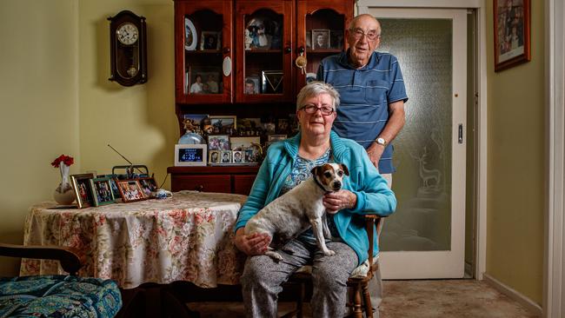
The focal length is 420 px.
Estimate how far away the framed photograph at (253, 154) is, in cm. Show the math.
Opposite edges: (252, 142), (252, 163)
Actual size ≈ 14.3 cm
Apparent size = 163 - 142 = 21 px
Depth = focal length * actual size / apparent size = 420 * 14.3 / 21 = 286.0 cm
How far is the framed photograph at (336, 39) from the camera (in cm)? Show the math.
Opposite edges: (337, 29), (337, 49)
Actual size ≈ 13.5 cm
Apparent size = 49 - 29 = 20 px
Depth = focal length * actual size / apparent size = 420 * 13.5 / 20 = 283.5 cm
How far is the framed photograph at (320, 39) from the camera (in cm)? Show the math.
Opposite edges: (320, 29), (320, 49)
Actual size ≈ 14.2 cm
Apparent size = 49 - 29 = 20 px
Depth = focal length * actual size / apparent size = 420 * 14.2 / 20 = 298.2 cm
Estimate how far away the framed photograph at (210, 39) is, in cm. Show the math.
Opposite edges: (200, 40), (221, 40)
Actual size ≈ 14.6 cm
Apparent size = 221 - 200 = 21 px
Depth = focal length * actual size / apparent size = 420 * 14.6 / 21 = 292.0 cm
